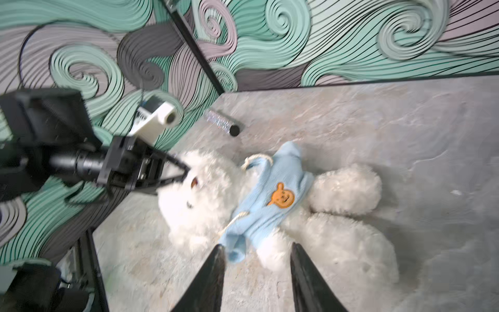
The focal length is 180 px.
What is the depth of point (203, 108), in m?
0.863
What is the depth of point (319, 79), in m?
0.565
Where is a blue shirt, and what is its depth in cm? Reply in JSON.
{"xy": [278, 193], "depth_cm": 24.1}
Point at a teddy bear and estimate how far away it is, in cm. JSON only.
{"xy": [262, 204], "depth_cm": 23.5}
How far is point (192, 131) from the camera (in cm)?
73.9
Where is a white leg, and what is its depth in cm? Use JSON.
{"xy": [345, 191], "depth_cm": 24.6}
